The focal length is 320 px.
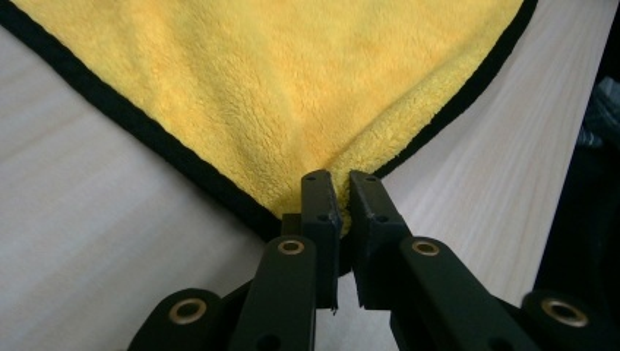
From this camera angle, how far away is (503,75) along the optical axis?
0.208 meters

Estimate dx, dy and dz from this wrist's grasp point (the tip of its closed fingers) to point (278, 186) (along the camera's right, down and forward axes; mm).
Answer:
(-21, -4, 1)

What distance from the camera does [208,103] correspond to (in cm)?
12.6

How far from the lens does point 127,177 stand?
0.122 meters

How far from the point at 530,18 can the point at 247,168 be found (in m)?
0.245

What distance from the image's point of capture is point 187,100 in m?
0.125

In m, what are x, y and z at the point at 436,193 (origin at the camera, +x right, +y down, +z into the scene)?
(0.060, 0.009, 0.151)

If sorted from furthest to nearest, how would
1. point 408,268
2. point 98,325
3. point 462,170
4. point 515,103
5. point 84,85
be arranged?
point 515,103
point 462,170
point 84,85
point 98,325
point 408,268

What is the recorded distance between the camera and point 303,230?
0.078 metres

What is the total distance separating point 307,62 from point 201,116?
0.068m

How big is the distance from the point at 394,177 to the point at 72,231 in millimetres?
128

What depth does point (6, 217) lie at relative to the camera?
0.350 ft

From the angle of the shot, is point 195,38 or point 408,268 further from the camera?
point 195,38

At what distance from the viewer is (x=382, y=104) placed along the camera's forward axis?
16.5cm

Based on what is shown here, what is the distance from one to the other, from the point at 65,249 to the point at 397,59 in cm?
17.8

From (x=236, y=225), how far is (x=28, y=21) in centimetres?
13.0

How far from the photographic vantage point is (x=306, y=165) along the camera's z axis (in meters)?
0.126

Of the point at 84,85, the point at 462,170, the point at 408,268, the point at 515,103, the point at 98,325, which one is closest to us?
the point at 408,268

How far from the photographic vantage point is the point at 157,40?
134 mm

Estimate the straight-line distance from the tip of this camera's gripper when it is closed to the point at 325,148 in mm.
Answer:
30

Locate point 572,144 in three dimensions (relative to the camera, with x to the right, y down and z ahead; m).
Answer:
(0.159, -0.019, 0.191)

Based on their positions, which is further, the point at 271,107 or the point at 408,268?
the point at 271,107

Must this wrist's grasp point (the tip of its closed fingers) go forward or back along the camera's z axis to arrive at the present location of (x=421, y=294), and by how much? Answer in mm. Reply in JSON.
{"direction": "back", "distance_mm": 55}

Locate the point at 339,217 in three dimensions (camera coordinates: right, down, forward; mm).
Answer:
(8, 11, 84)

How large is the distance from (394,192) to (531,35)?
199 millimetres

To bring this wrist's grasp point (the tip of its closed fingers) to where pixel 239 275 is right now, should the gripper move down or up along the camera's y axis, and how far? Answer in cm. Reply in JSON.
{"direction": "down", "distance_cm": 2.9}

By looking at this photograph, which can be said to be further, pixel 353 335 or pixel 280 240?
pixel 353 335
